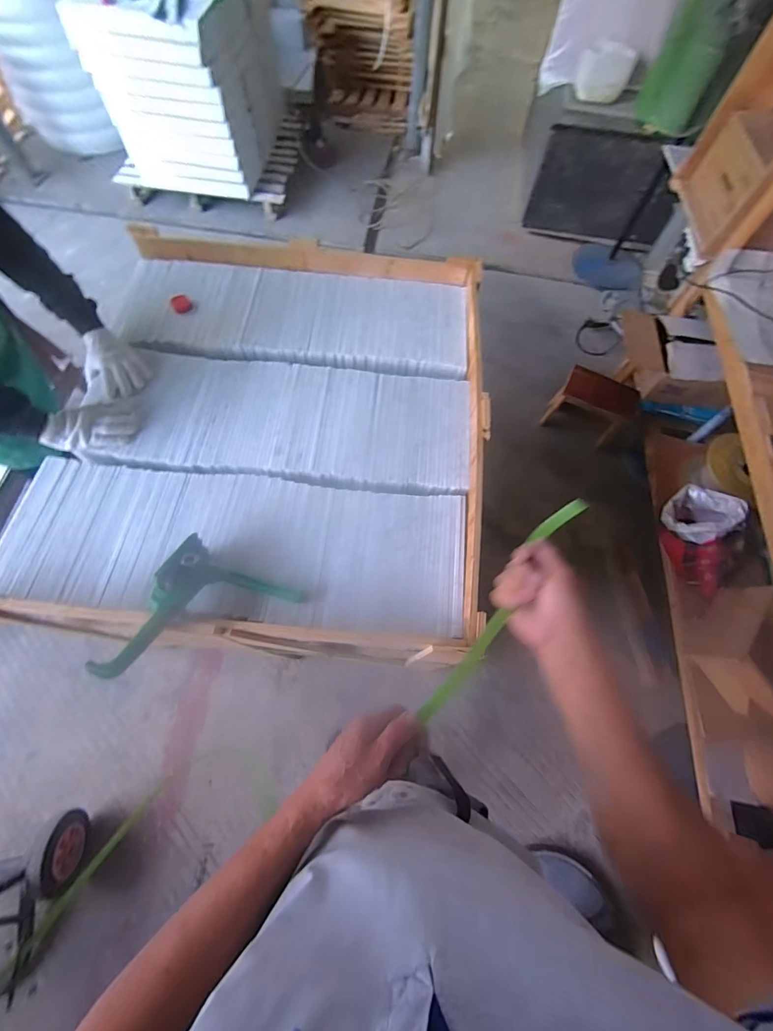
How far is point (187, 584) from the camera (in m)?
0.609
